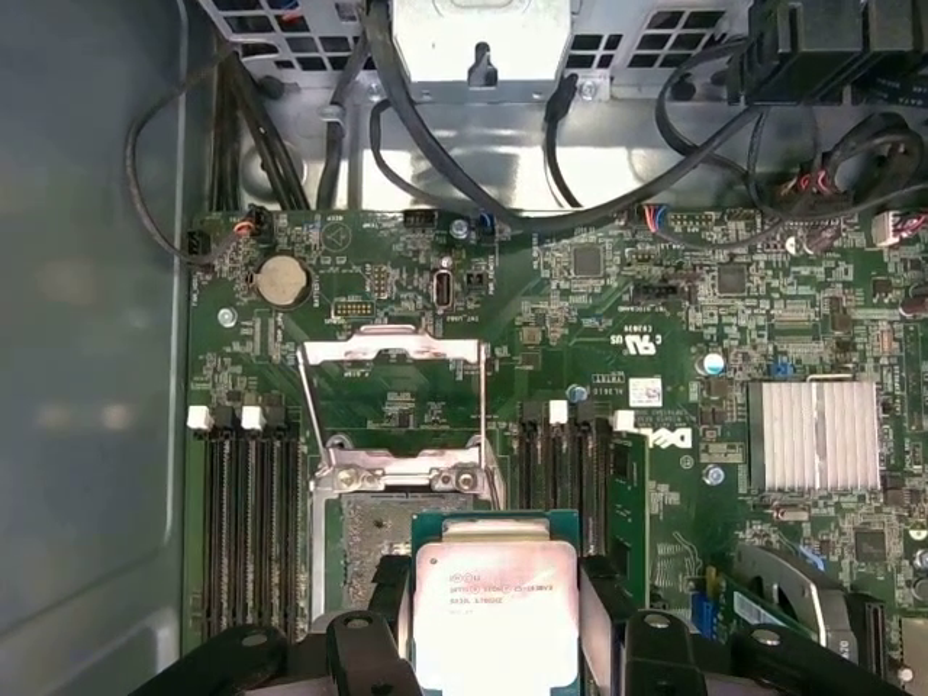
**The finned heat sink — how wide is it in reality? No need to be exact.**
2 in.

